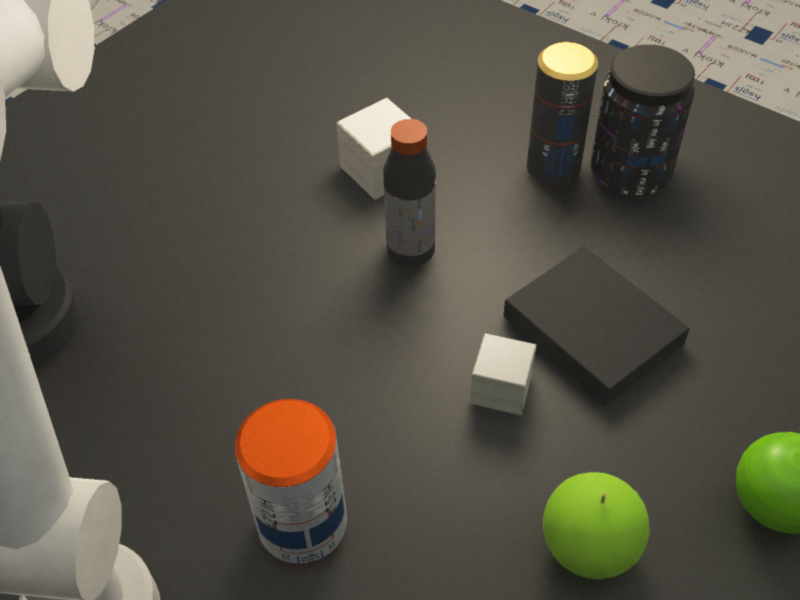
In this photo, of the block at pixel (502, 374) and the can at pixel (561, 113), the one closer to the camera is the block.
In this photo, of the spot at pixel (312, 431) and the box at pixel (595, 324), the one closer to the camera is the spot at pixel (312, 431).
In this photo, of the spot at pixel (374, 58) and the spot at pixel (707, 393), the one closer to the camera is the spot at pixel (707, 393).
